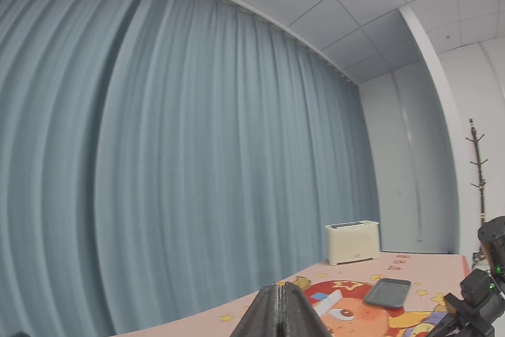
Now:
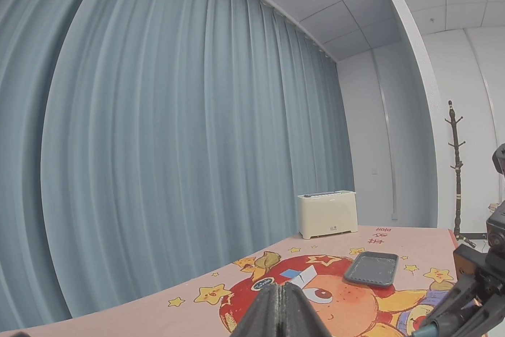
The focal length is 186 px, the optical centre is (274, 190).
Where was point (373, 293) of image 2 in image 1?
[387, 313]
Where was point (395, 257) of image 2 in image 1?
[409, 283]
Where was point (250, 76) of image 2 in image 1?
[278, 109]
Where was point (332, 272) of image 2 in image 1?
[354, 296]
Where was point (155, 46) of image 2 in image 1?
[193, 86]
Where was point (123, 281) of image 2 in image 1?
[165, 297]
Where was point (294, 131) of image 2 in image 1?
[320, 158]
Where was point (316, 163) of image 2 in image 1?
[342, 187]
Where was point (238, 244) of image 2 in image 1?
[268, 267]
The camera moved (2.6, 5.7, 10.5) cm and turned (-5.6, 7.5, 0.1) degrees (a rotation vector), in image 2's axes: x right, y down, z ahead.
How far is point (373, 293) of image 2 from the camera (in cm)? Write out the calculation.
Same point in image 1: (387, 313)
Lens distortion: too large to triangulate
Estimated depth ≈ 30.1 cm
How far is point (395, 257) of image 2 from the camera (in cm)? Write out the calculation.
Same point in image 1: (409, 283)
Lens distortion: too large to triangulate
Estimated depth ≈ 40.7 cm
